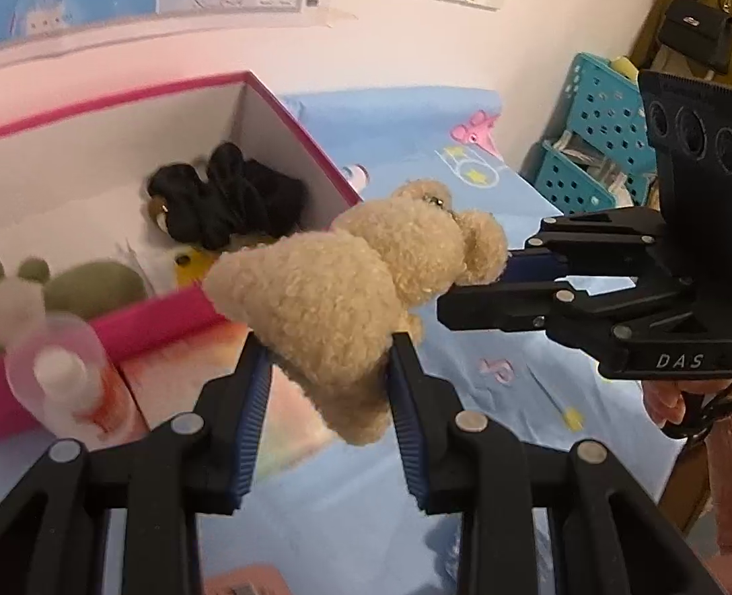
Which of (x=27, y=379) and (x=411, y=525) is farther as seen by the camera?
(x=411, y=525)

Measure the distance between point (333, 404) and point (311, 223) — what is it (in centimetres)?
19.4

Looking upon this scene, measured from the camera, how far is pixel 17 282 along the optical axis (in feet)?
0.584

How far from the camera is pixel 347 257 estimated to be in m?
0.117

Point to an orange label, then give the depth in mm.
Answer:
(107, 410), 134 mm

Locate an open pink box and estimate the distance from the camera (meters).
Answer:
[75,118], 0.215 meters

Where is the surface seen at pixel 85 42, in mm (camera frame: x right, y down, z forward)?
(-204, -181, 207)

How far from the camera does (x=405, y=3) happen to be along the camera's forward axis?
0.353m

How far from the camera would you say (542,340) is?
34.3 centimetres

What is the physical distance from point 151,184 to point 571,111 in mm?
799

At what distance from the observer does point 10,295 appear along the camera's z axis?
17.3cm

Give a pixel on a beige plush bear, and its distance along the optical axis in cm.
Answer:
[344,283], 11.2 cm

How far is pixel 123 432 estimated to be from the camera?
15.4cm

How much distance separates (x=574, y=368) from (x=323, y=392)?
0.978 ft

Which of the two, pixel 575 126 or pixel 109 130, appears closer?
pixel 109 130

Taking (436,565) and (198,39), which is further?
(198,39)

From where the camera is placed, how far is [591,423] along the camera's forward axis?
306mm

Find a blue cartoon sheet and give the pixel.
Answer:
[478,411]

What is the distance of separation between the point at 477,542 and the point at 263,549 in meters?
0.190

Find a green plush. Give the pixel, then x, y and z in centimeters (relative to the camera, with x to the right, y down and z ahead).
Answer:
(7, 290), at (-20.5, 0.4, 17.4)

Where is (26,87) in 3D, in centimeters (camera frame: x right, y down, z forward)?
(-25.2, -14.9, 20.0)

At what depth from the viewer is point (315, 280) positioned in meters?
0.110

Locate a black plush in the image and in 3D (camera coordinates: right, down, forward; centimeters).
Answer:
(229, 196), at (-9.6, -7.1, 27.5)
